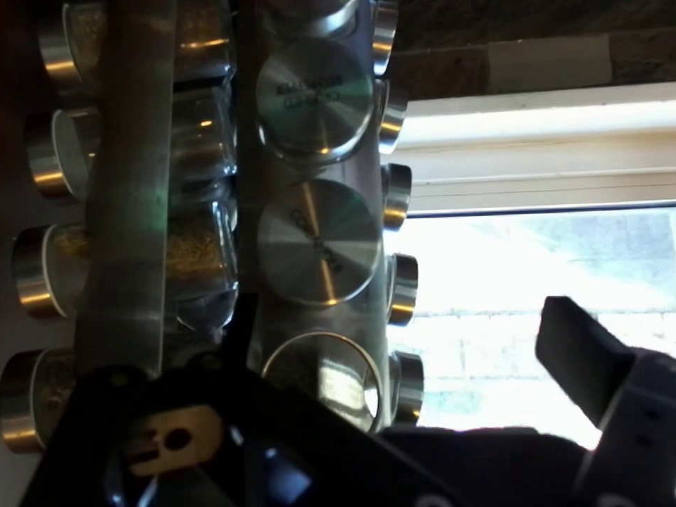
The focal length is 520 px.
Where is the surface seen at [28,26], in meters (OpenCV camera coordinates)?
(-0.188, -0.138, 0.302)

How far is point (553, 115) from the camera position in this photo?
0.428m

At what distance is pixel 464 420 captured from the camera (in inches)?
20.70

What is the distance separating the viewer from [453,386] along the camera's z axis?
1.727 feet

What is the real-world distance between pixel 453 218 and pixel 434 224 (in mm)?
18

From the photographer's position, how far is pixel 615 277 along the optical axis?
0.499 m

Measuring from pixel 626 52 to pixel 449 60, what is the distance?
141 millimetres

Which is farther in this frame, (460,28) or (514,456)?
(460,28)

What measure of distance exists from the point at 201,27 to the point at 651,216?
45.1 centimetres

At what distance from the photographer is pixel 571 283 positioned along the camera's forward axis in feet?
1.650

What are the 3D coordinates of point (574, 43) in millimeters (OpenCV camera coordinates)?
(197, -176, 450)

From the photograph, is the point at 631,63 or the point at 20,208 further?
the point at 631,63

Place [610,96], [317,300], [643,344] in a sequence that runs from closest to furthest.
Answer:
[317,300] < [610,96] < [643,344]

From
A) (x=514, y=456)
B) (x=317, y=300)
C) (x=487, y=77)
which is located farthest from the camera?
(x=487, y=77)

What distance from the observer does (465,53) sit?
1.497 ft

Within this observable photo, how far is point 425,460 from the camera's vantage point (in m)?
0.089

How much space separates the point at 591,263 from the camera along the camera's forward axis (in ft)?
1.641

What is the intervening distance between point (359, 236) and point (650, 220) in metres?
0.421

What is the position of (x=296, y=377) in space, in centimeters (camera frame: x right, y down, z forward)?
(-1.4, 4.3, 17.7)

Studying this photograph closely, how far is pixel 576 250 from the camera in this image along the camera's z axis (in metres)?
0.500

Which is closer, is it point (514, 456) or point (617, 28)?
point (514, 456)

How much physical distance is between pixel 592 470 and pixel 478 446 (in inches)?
0.79

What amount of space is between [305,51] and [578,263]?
0.399m
